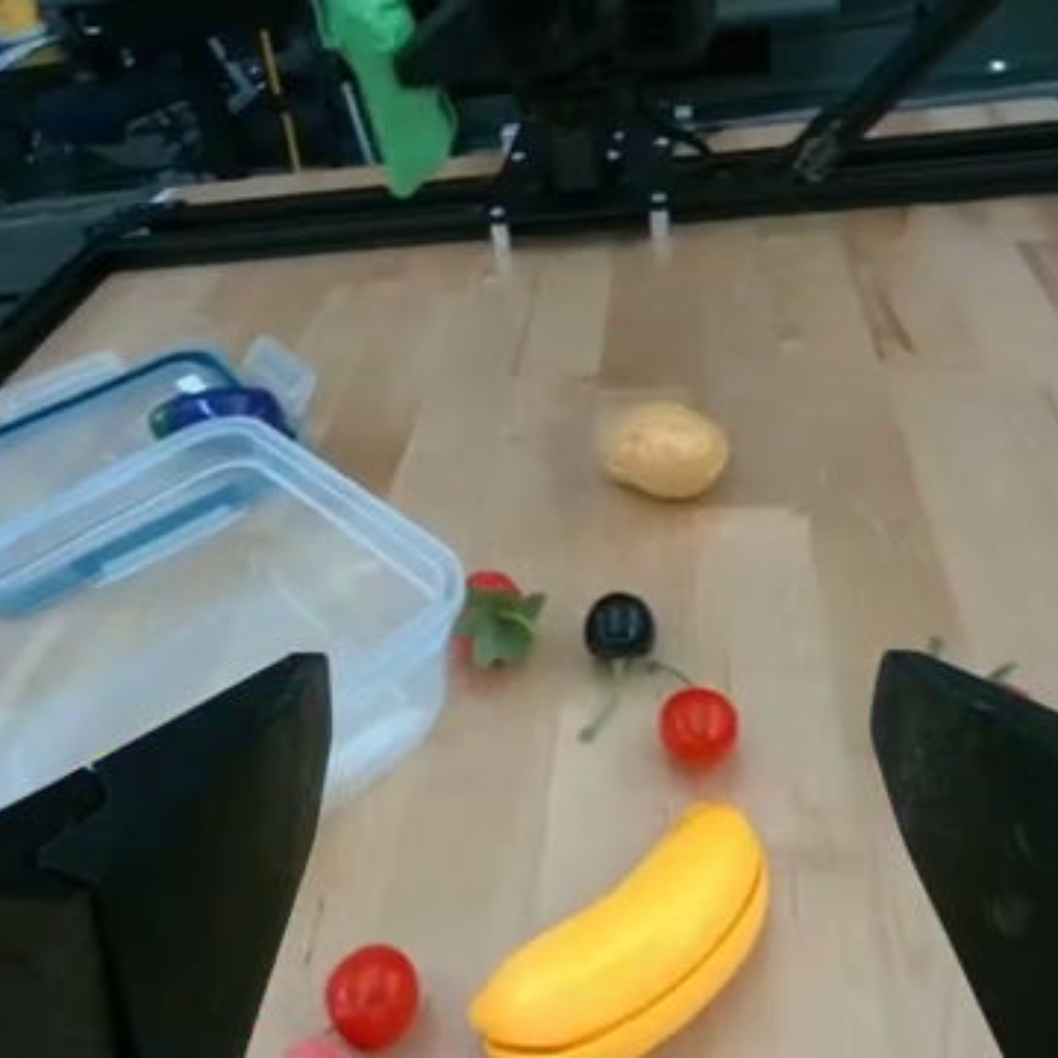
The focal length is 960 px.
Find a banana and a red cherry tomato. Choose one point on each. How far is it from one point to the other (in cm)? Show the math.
Banana: at (609, 983), depth ≈ 23.1 cm
Red cherry tomato: at (700, 715), depth ≈ 30.1 cm
Offset across the image ≈ 6.4 cm
Depth offset = 30.1 − 23.1 = 7.0 cm
Total distance = √(offset across the image² + depth offset²) = √(6.4² + 7.0²) = 9.5 cm
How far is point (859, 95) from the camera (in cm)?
57.8
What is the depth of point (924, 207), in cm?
60.3
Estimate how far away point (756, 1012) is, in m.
0.247
